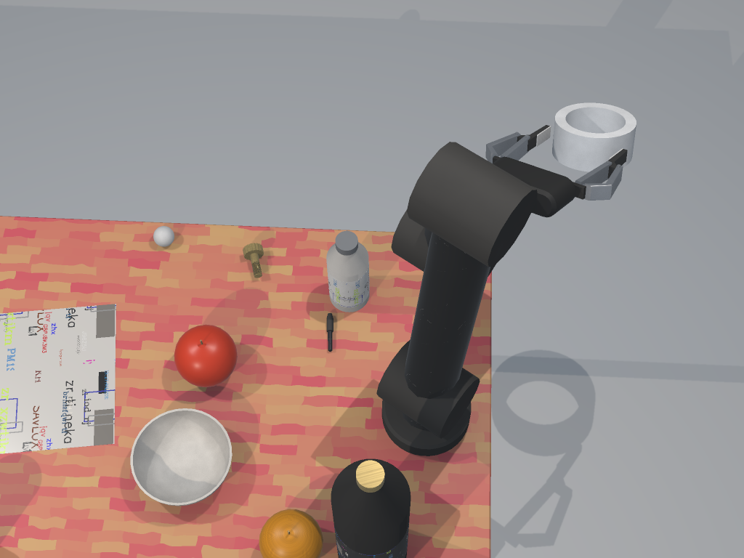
### I want to know how far the bolt seen at x=254, y=256 is from the camera. Round it. Tell me briefly.
1.7 metres from the camera.

### Give me the depth of the spot at x=532, y=154. Round it. Tell me briefly.
About 2.5 metres from the camera.

### Could you work out the distance between the bowl seen at x=181, y=457 and the spot at x=677, y=195? Round it. Tell me briefly.
It's about 1.3 metres.

